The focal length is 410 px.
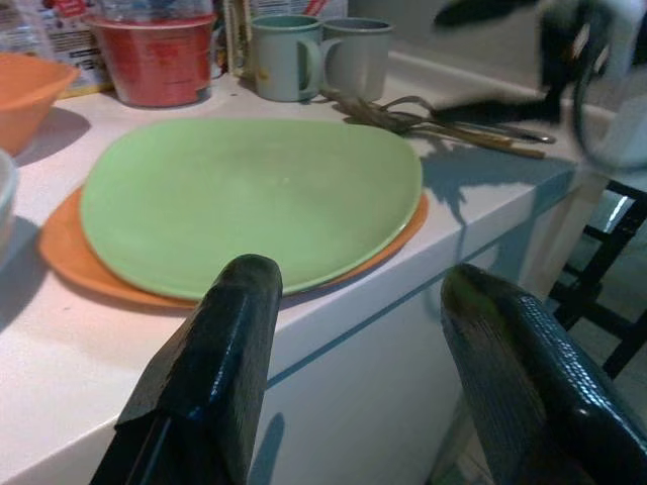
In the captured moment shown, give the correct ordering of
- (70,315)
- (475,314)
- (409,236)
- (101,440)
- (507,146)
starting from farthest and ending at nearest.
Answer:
1. (507,146)
2. (409,236)
3. (70,315)
4. (101,440)
5. (475,314)

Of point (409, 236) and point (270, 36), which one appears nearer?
point (409, 236)

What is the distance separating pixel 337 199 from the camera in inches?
11.59

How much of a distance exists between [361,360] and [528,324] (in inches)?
10.33

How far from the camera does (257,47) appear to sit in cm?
46.6

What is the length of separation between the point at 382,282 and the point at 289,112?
0.931 ft

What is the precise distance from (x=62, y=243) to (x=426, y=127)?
13.31 inches

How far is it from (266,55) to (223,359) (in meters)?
0.46

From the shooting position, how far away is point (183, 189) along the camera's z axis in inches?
11.51

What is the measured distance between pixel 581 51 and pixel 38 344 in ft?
0.97

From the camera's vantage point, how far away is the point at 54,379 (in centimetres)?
17.7

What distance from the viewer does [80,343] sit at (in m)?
0.19

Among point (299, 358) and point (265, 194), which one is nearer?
point (299, 358)

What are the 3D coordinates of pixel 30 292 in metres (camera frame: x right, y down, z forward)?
(-0.155, 0.025, 0.215)

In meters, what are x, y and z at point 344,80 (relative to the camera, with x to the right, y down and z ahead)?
(0.021, -0.193, 0.484)

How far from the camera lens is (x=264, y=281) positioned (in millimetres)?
89

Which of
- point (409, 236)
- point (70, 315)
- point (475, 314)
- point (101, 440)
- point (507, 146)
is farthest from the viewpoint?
point (507, 146)

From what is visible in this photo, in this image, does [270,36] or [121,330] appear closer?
[121,330]

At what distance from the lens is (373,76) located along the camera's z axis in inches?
19.14

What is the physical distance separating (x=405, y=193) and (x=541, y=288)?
36.5cm

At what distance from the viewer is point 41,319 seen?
20.2 centimetres

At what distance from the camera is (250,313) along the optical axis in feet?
0.24

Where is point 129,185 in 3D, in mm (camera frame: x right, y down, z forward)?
(-138, -41, 288)
